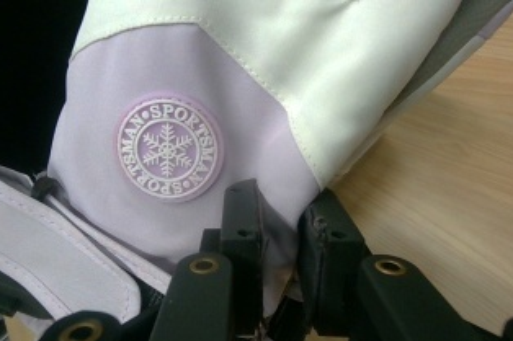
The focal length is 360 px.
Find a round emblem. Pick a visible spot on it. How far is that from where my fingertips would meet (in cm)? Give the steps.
Where the fingertips would meet: pixel (269, 222), depth: about 11.2 cm
Round emblem: pixel (170, 149), depth: about 9.7 cm
Forward = object depth - fingertip depth = 9.7 - 11.2 = -1.5 cm
Right of the fingertips: about -2.8 cm
Down from the fingertips: about -2.1 cm
Distance = sqrt(forward^2 + right^2 + down^2) = sqrt((-1.5)^2 + (-2.8)^2 + (-2.1)^2) = 3.8 cm
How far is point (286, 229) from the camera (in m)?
0.10
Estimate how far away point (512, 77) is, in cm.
29.7
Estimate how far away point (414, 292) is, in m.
0.06
